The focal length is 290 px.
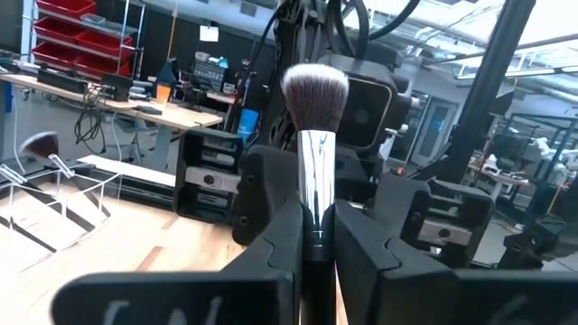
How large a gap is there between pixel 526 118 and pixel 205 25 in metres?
4.812

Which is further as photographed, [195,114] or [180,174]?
[195,114]

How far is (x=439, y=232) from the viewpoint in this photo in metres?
0.172

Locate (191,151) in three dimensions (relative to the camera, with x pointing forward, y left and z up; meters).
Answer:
(0.177, 0.060, 0.008)

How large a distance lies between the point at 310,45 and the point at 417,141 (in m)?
4.385

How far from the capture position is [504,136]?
432.5 centimetres

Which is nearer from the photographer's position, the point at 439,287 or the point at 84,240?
the point at 439,287

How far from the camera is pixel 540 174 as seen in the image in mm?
4063

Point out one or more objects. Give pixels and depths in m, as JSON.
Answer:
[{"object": "fluffy-bristled makeup brush", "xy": [315, 135], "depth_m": 0.103}]

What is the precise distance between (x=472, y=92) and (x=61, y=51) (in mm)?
4749

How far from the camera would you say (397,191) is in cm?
15.6

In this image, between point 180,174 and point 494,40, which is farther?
point 494,40

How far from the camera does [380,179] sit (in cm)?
15.8

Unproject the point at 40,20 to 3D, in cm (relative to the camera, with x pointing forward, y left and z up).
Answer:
(361.5, 313.4, 180.7)

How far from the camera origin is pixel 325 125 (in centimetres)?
10.5

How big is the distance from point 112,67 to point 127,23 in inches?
24.48

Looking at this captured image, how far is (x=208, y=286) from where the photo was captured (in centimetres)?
3.5

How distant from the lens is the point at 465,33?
13.939 ft
